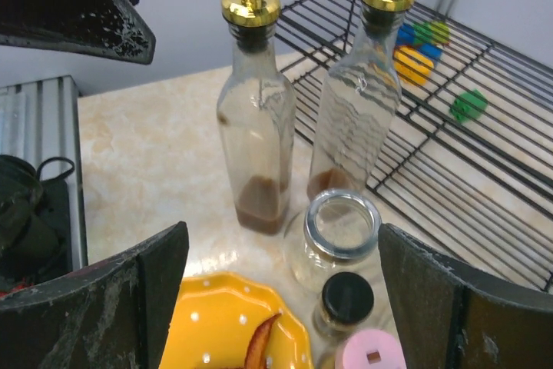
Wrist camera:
Operator: If you flipped this picture across its vertical axis, on which side of the pink lid at (371, 350) would the gold cap at (249, 14) be: left or right?
Robot: right
Operator: Were the pink lid at (371, 350) moved across to the gripper's other side, would it appear left of the gripper in the image?
Robot: yes
